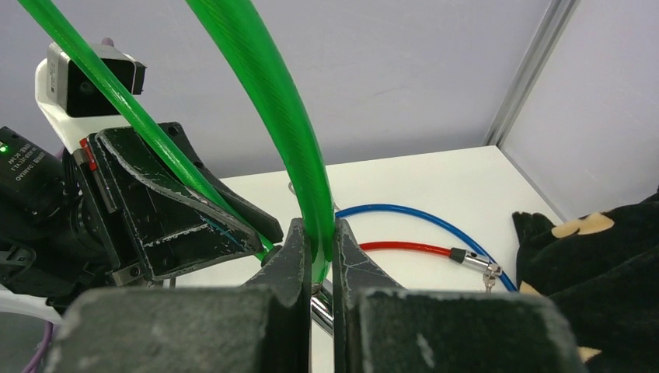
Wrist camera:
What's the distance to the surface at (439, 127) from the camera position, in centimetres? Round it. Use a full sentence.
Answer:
From the viewpoint of this photo, the surface at (439, 127) is 76 centimetres away.
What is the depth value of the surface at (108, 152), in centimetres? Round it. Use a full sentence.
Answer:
The depth of the surface at (108, 152) is 20 centimetres.
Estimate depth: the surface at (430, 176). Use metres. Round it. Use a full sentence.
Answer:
The depth of the surface at (430, 176) is 0.70 metres.
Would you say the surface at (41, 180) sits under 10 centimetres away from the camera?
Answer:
No.
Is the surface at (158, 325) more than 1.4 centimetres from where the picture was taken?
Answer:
Yes.
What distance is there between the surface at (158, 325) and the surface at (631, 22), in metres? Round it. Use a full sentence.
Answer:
Taking depth into account, the surface at (158, 325) and the surface at (631, 22) are 0.73 metres apart.
